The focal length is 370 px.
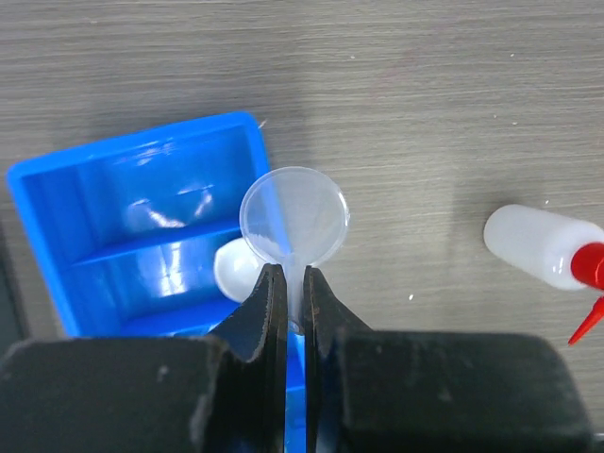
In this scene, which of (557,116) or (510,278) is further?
(510,278)

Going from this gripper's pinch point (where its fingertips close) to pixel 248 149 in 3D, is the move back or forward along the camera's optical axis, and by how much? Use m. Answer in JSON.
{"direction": "forward", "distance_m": 0.212}

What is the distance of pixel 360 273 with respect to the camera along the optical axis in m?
0.397

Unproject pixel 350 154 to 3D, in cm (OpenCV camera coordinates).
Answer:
(4.7, -7.4, 36.9)

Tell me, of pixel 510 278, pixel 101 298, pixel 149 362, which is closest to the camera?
pixel 149 362

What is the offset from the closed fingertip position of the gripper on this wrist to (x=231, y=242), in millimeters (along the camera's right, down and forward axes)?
(-66, -5, 210)

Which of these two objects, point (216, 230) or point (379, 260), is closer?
point (216, 230)

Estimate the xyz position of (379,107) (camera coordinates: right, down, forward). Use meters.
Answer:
(0.075, -0.119, 0.361)

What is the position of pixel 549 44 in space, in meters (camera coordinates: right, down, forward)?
(0.238, -0.177, 0.353)

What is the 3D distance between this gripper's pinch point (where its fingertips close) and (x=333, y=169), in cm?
23.8

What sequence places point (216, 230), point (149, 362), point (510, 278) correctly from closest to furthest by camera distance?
point (149, 362)
point (216, 230)
point (510, 278)

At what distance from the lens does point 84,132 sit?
357 mm

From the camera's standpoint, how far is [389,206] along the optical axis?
382 millimetres

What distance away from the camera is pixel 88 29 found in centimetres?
33.9

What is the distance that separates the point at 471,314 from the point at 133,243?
36.6 centimetres

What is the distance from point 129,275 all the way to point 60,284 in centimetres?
8.6

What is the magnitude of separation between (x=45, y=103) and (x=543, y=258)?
46.7 cm

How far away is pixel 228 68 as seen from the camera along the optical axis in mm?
349

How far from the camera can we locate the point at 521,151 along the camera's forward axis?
37.4cm

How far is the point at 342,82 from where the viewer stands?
35.4 cm

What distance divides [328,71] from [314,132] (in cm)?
5.9

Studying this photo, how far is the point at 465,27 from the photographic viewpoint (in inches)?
13.67

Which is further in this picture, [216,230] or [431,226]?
[431,226]

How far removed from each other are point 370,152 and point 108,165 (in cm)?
26.0

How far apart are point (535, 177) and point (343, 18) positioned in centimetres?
25.2

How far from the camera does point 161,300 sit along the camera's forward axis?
39.2 cm

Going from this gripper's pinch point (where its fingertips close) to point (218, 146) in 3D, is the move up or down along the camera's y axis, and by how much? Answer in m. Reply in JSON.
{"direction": "up", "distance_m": 0.098}
